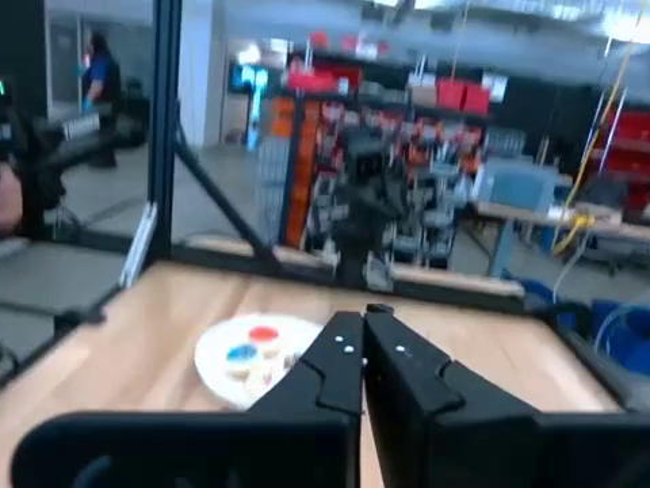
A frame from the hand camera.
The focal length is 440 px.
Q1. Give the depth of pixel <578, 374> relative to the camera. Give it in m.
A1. 0.633

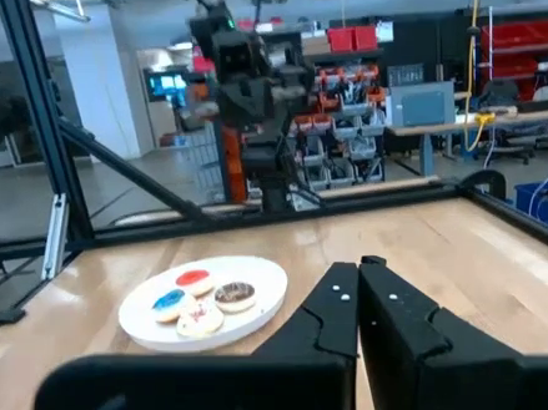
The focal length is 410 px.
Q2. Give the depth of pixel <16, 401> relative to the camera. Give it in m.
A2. 0.387

